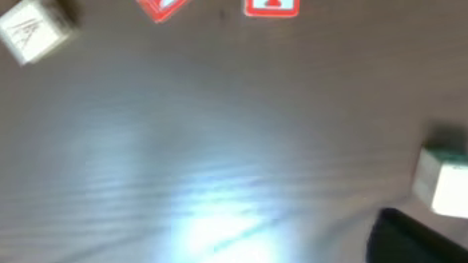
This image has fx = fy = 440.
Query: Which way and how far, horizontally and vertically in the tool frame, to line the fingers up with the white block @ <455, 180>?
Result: right by 0.169 meters and down by 0.099 meters
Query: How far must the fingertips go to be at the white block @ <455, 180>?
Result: 0.237 meters
